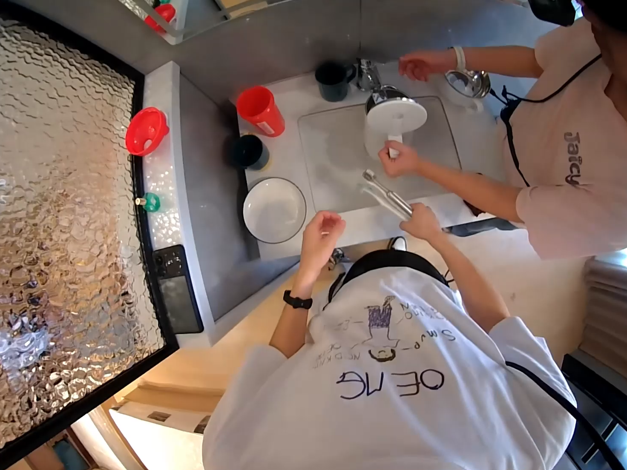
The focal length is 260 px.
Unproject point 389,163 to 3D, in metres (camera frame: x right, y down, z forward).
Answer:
(0.176, -0.166, 0.576)

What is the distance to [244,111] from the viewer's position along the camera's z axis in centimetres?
55.3

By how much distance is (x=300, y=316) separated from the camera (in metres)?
0.482

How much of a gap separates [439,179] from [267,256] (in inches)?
20.00

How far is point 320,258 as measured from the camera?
1.561ft

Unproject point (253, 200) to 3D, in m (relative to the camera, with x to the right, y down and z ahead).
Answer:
(-0.165, -0.096, 0.711)

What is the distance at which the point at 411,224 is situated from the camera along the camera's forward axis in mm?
574

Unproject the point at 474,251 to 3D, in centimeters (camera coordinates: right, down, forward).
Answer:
(124.7, 11.6, 175.9)

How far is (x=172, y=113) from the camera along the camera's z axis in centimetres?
43.4

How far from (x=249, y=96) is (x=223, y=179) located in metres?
0.257

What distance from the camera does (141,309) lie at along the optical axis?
0.380 m

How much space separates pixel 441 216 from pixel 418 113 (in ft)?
0.972

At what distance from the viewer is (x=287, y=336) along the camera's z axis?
18.28 inches

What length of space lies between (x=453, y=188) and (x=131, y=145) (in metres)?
0.699

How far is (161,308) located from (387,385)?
41.7 cm

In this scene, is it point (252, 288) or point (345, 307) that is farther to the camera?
point (252, 288)

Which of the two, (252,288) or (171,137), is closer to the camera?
(171,137)

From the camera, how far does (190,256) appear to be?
0.442 metres

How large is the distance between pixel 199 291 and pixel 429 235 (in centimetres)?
47.5

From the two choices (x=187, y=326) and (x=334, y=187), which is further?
(x=334, y=187)

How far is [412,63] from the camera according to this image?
511 mm
